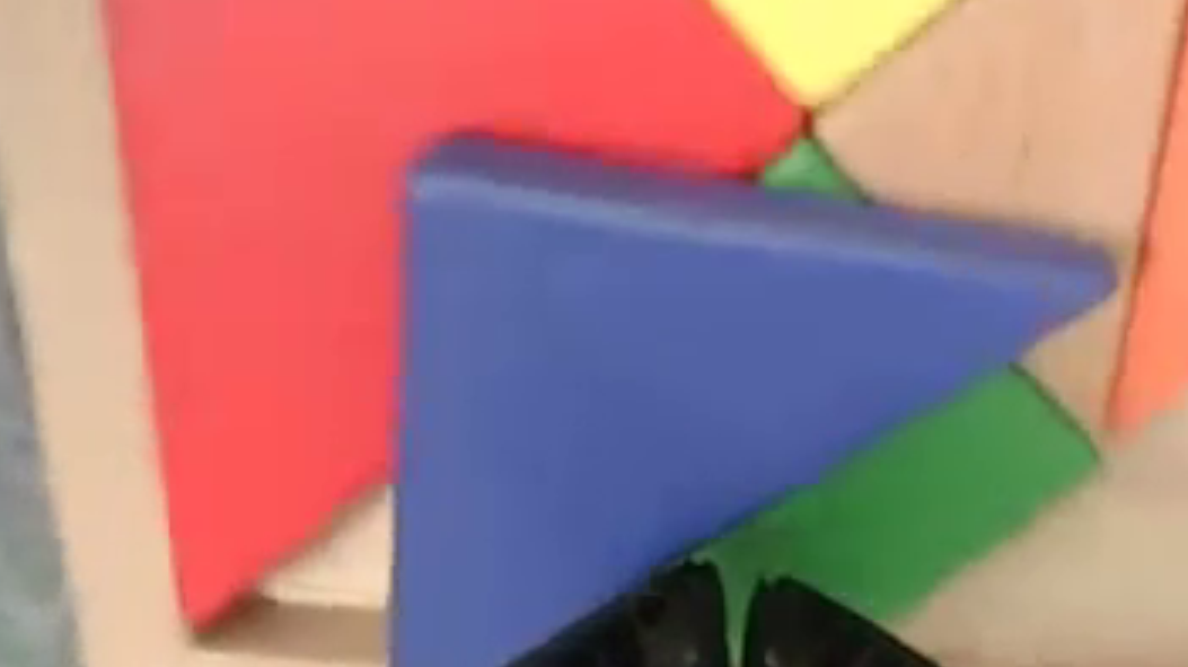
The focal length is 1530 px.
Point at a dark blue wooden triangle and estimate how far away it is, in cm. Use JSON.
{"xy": [648, 397], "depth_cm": 11.9}
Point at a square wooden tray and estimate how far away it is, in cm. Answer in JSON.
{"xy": [25, 242], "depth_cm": 11.9}
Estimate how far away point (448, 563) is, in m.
0.128
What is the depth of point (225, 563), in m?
0.133
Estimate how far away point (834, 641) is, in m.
0.116
